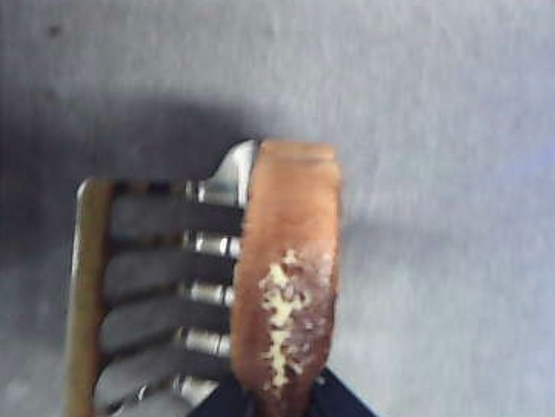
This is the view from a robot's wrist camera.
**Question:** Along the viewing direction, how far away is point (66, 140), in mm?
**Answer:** Estimated at 277 mm.

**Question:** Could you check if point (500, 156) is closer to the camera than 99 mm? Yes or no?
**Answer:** no

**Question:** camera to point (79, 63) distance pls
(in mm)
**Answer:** It's roughly 274 mm from the lens.

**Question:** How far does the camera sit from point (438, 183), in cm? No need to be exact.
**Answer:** Point (438, 183) sits about 25 cm away.

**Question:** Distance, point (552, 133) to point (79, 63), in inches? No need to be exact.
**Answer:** ~7 in

